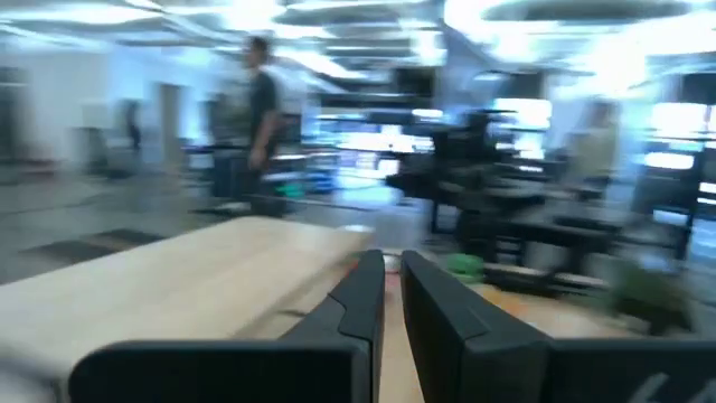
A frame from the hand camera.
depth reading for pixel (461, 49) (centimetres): 372
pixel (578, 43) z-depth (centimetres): 351
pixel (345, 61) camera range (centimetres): 445
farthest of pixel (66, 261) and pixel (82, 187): pixel (82, 187)
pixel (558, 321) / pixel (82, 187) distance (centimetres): 542
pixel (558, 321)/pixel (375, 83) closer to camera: pixel (558, 321)
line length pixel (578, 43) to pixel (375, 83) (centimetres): 217
